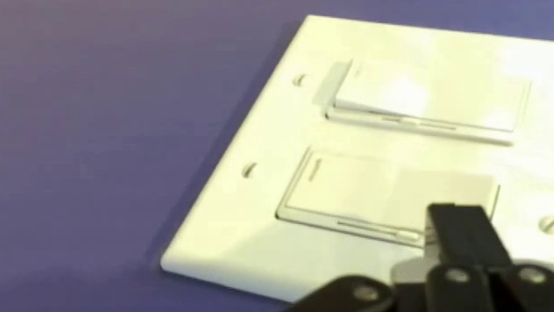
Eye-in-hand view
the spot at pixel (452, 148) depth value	21.3cm
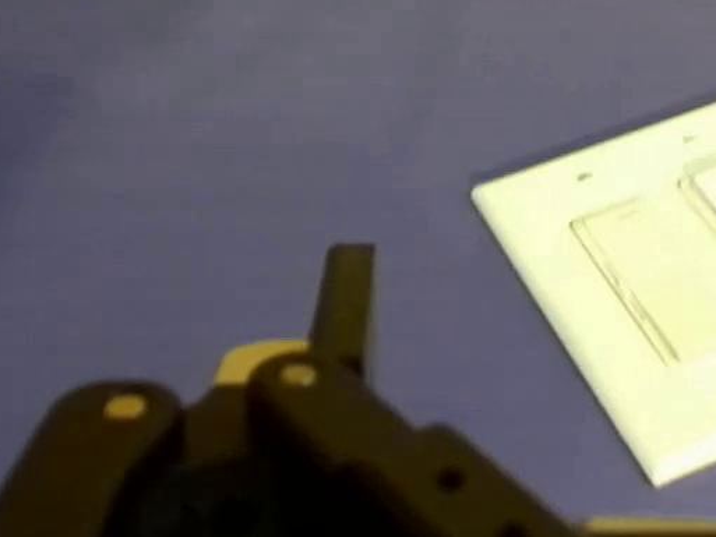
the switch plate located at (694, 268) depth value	34.6cm
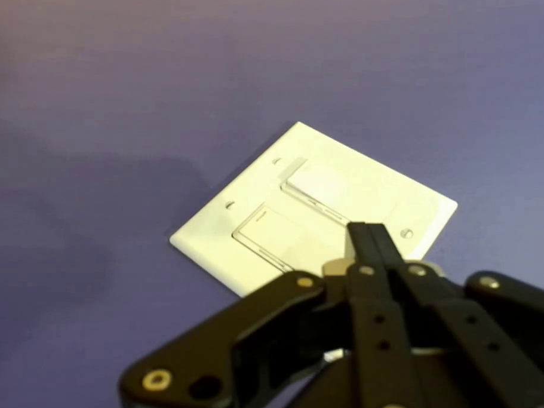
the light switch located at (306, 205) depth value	27.2cm
